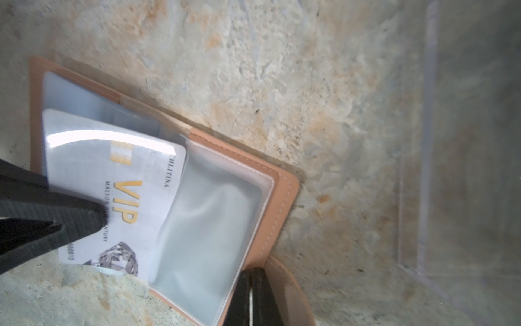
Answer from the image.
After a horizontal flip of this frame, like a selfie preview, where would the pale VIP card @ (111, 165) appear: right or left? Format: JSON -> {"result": "right"}
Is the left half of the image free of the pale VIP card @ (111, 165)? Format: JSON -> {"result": "no"}
